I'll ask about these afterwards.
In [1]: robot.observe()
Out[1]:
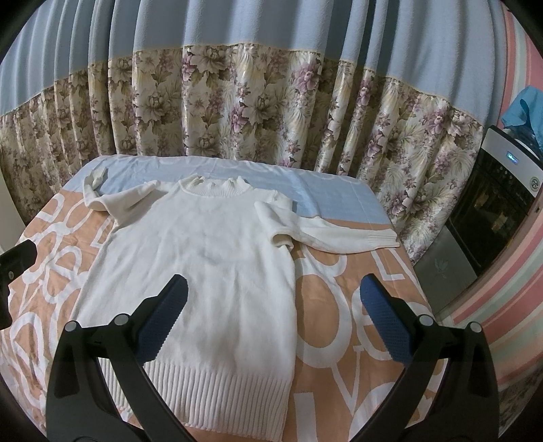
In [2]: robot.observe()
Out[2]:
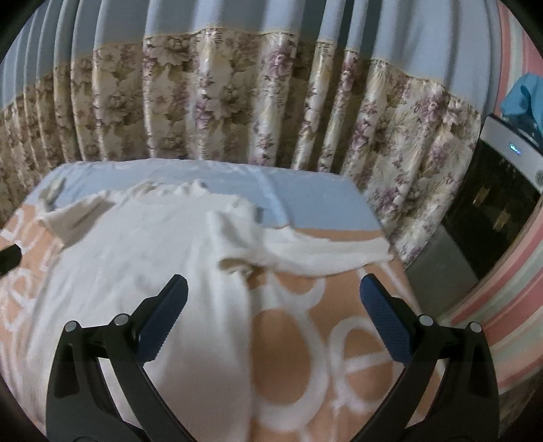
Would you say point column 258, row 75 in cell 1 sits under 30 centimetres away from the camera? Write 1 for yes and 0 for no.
0
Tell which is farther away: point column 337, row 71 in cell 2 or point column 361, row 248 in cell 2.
point column 337, row 71 in cell 2
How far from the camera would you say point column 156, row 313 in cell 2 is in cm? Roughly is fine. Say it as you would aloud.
seven centimetres
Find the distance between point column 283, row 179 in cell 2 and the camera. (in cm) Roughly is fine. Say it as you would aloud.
fifty-two centimetres
